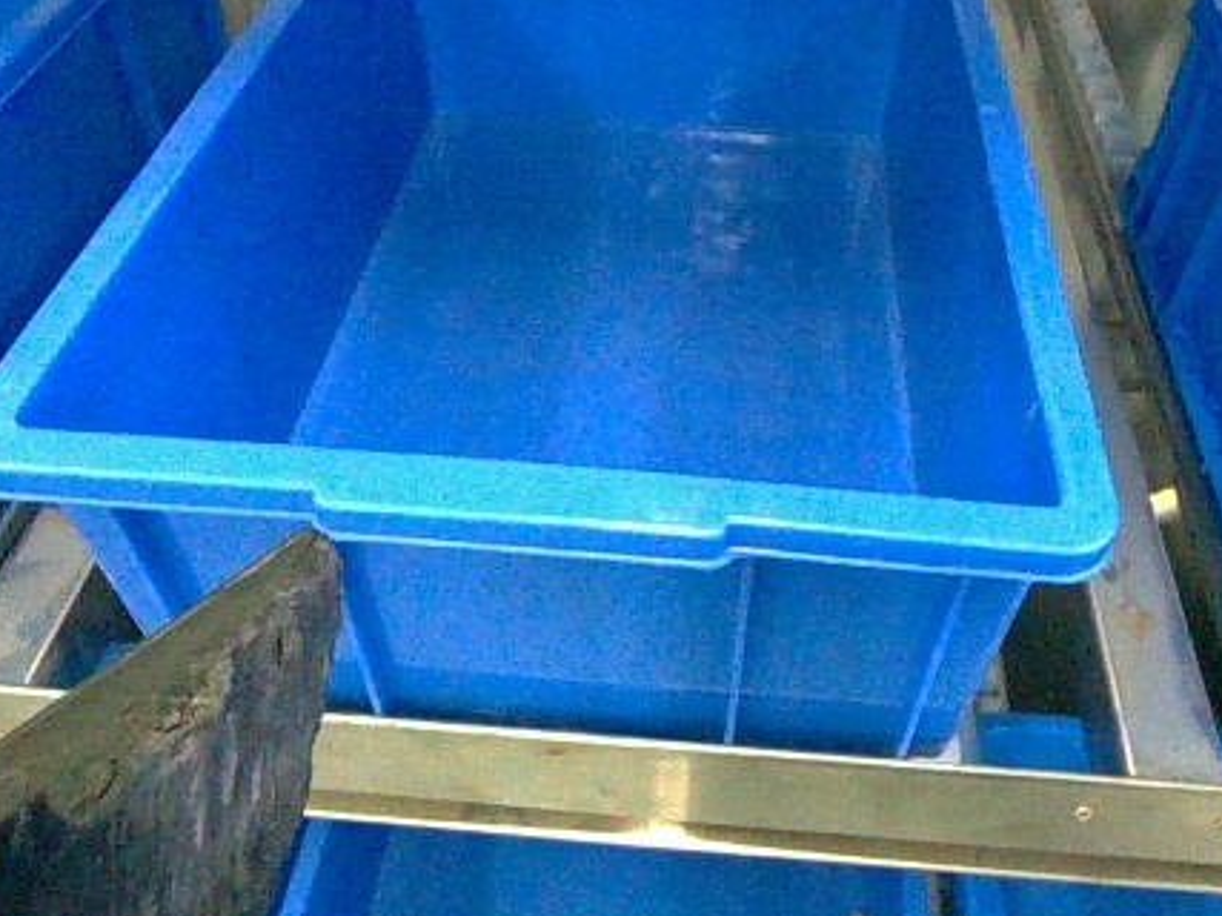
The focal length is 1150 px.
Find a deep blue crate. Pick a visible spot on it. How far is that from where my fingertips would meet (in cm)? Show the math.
Where the fingertips would meet: at (798, 576), depth ≈ 10.2 cm
Deep blue crate: at (596, 244), depth ≈ 69.4 cm
Forward = object depth - fingertip depth = 69.4 - 10.2 = 59.2 cm
Right of the fingertips ≈ -7.1 cm
Down from the fingertips ≈ -7.6 cm
Straight-line distance = sqrt(forward^2 + right^2 + down^2) = sqrt(59.2^2 + (-7.1)^2 + (-7.6)^2) = 60.1 cm
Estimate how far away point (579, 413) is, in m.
0.585
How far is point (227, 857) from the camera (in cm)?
7.8
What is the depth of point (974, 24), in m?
0.598
